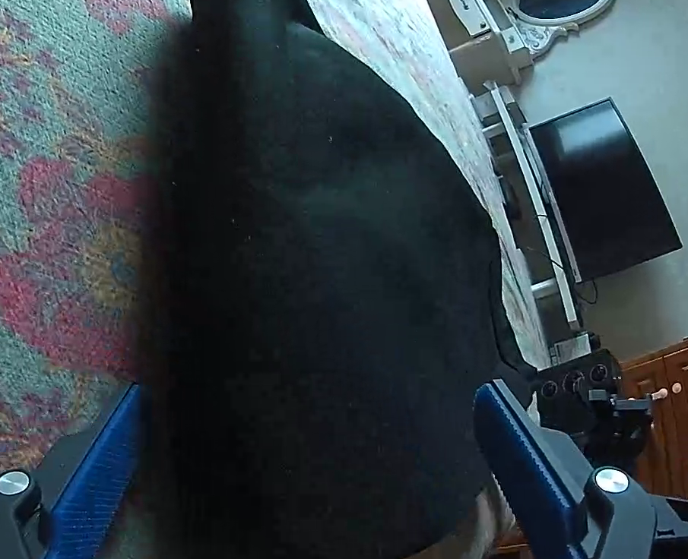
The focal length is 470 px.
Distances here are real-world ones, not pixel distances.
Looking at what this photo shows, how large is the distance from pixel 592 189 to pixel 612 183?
4.00 inches

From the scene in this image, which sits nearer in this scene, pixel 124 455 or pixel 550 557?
pixel 550 557

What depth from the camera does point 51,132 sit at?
0.341 ft

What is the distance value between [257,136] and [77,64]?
65 millimetres

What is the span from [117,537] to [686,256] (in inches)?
94.41

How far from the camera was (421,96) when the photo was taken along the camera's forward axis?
1.920 feet

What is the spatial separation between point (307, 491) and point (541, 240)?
2.023 m

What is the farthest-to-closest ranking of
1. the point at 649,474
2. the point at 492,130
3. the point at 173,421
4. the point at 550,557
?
the point at 492,130 > the point at 649,474 > the point at 173,421 > the point at 550,557

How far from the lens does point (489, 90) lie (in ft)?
7.227

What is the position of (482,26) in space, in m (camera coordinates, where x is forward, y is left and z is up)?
(2.149, -0.767, 1.344)

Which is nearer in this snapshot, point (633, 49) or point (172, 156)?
point (172, 156)

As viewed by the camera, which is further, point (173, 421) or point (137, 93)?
point (137, 93)

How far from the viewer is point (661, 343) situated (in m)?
1.757

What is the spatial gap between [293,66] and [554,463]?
0.481 ft

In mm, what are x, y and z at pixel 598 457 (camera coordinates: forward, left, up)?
(437, -288, -201)

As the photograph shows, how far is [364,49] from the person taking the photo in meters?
0.414

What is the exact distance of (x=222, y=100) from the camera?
0.418 ft

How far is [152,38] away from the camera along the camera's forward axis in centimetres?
15.0

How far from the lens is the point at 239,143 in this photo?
0.402 ft

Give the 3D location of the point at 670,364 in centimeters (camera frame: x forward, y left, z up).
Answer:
(135.4, -118.7, -31.7)

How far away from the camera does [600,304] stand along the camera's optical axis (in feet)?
6.432

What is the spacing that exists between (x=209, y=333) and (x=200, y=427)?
0.023 metres

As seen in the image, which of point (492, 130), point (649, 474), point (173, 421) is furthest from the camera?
point (492, 130)
